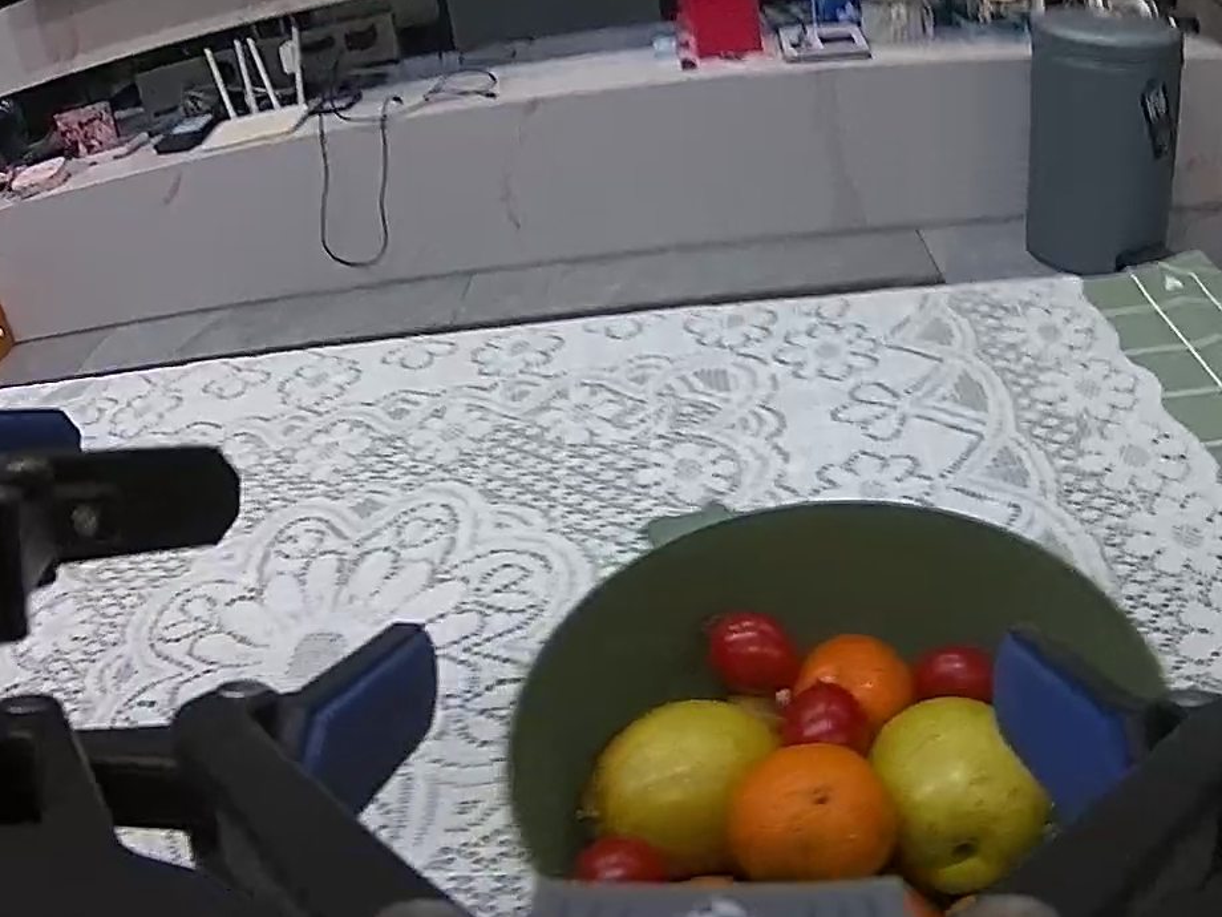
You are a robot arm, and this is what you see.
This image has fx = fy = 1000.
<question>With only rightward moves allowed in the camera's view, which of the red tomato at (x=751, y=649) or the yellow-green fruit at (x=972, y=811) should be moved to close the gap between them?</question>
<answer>the red tomato</answer>
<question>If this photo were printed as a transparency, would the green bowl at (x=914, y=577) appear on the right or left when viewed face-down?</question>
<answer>left</answer>
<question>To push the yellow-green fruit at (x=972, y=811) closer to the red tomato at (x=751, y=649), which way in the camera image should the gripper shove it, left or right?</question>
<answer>left</answer>
